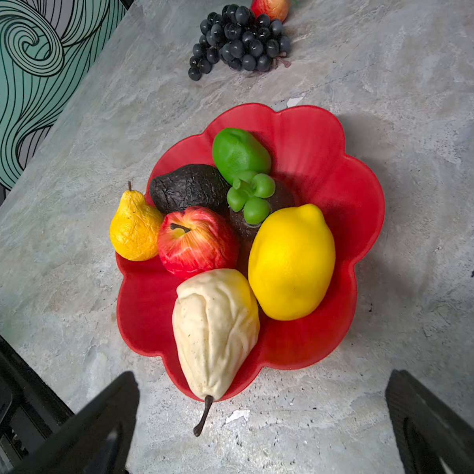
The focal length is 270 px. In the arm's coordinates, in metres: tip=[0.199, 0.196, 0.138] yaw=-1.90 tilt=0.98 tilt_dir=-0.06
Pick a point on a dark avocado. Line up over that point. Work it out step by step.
Dark avocado: pixel (194, 185)
Where the gripper would land: (322, 379)
Offset right in the image ≈ -0.098 m
Offset up in the image ≈ 0.159 m
Image right, in the arm's axes = (cos(yaw), sin(yaw)) = (cos(-1.90), sin(-1.90)) = (-0.323, -0.946)
Image up, in the arm's axes = (-sin(yaw), cos(yaw)) = (0.946, -0.323)
Move = offset right × image right + offset up × image up = -0.098 × (-0.323, -0.946) + 0.159 × (0.946, -0.323) = (0.182, 0.041) m
Target = tip + move = (0.199, 0.196) + (0.182, 0.041) = (0.381, 0.237) m
Length of the move = √(0.182² + 0.041²) = 0.187 m
Lined up before moving (within 0.02 m)? 0.187 ≥ 0.02, so no
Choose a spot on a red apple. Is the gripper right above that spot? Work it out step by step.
Red apple: pixel (196, 241)
Where the gripper would land: (322, 379)
Offset right in the image ≈ -0.080 m
Offset up in the image ≈ 0.094 m
Image right, in the arm's axes = (cos(yaw), sin(yaw)) = (cos(-1.90), sin(-1.90)) = (-0.323, -0.946)
Image up, in the arm's axes = (-sin(yaw), cos(yaw)) = (0.946, -0.323)
Move = offset right × image right + offset up × image up = -0.080 × (-0.323, -0.946) + 0.094 × (0.946, -0.323) = (0.115, 0.045) m
Target = tip + move = (0.199, 0.196) + (0.115, 0.045) = (0.314, 0.241) m
Length of the move = √(0.115² + 0.045²) = 0.123 m
Lined up (within 0.02 m)? 0.123 ≥ 0.02, so no
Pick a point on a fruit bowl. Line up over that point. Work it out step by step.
Fruit bowl: pixel (302, 135)
Where the gripper would land: (322, 379)
Offset right in the image ≈ 0.009 m, ignoring height (the point only appears left of the landing spot because of the viewpoint)
Offset up in the image ≈ 0.194 m
Image right, in the arm's axes = (cos(yaw), sin(yaw)) = (cos(-1.90), sin(-1.90)) = (-0.323, -0.946)
Image up, in the arm's axes = (-sin(yaw), cos(yaw)) = (0.946, -0.323)
Move = offset right × image right + offset up × image up = 0.009 × (-0.323, -0.946) + 0.194 × (0.946, -0.323) = (0.181, -0.071) m
Target = tip + move = (0.199, 0.196) + (0.181, -0.071) = (0.380, 0.125) m
Length of the move = √(0.181² + (-0.071)²) = 0.194 m
Lined up before moving (within 0.02 m)? 0.194 ≥ 0.02, so no
